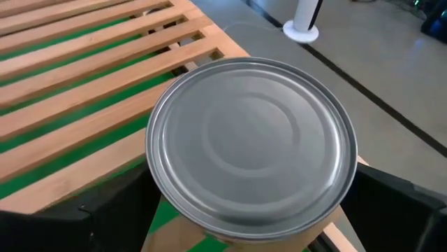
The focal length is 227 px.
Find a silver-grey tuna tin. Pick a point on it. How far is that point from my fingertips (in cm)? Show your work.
Where the fingertips would meet: pixel (249, 165), depth ~ 10.9 cm
Silver-grey tuna tin: pixel (252, 148), depth ~ 8.9 cm
Ahead = object depth - fingertip depth = 8.9 - 10.9 = -2.0 cm
Right of the fingertips ~ -0.1 cm
Down from the fingertips ~ -1.0 cm
Straight-line distance = sqrt(ahead**2 + right**2 + down**2) = sqrt((-2.0)**2 + (-0.1)**2 + (-1.0)**2) = 2.2 cm
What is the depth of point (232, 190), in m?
0.08
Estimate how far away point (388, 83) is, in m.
1.61
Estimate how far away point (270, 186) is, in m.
0.08
